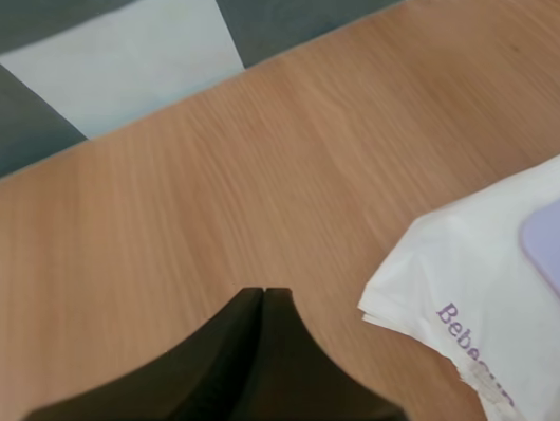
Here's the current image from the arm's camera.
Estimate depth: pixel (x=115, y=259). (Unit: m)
0.306

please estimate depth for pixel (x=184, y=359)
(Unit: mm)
80

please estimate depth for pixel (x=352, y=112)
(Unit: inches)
12.6

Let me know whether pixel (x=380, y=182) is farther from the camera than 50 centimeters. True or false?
false

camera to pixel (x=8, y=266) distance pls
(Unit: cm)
32.5

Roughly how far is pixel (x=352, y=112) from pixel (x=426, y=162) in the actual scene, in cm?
7.5

